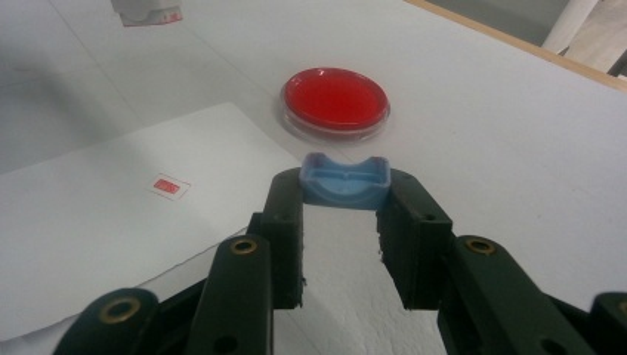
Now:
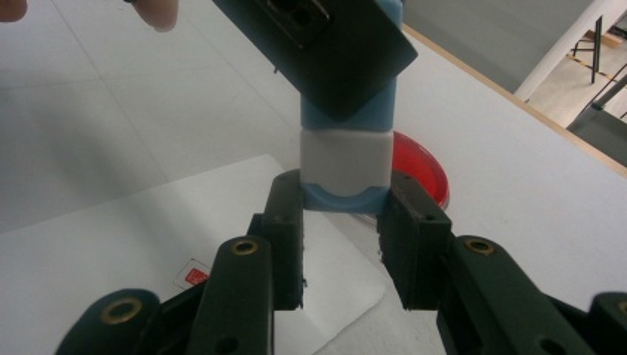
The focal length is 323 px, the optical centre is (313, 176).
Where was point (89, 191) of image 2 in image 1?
[87, 138]
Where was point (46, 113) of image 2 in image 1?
[57, 93]
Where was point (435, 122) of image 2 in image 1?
[397, 61]
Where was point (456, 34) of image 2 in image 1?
out of view
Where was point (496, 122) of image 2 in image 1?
[466, 54]
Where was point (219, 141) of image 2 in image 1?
[189, 97]
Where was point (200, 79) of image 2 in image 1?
[177, 55]
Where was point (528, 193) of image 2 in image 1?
[487, 108]
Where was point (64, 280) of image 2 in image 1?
[69, 191]
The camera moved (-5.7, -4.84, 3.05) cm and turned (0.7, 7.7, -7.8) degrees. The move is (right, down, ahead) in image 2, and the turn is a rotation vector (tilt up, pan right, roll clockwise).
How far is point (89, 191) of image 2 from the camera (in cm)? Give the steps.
In image 1: (87, 138)
Lens distortion: small
Without the rotation = (87, 138) rotated by (-0.7, -7.7, 7.8) degrees = (24, 101)
Shift in y = 101 − 191 = -90 px
Pixels from centre = 101 − 176 = -75 px
Depth = (focal length × move down − pixels from centre × move ahead) ÷ shift = (323 × (-4.84) − (-75) × 3.05) ÷ (-90) = (-1563.32 − (-228.75)) ÷ (-90) = -1334.57 ÷ (-90) = 14.8 cm
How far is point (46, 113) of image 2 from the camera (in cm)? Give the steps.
In image 1: (57, 93)
Lens distortion: small
Without the rotation = (57, 93) rotated by (-0.7, -7.7, 7.8) degrees = (-5, 46)
Shift in y = 46 − 113 = -67 px
Pixels from centre = 46 − 176 = -130 px
Depth = (focal length × move down − pixels from centre × move ahead) ÷ shift = (323 × (-4.84) − (-130) × 3.05) ÷ (-67) = (-1563.32 − (-396.5)) ÷ (-67) = -1166.82 ÷ (-67) = 17.4 cm
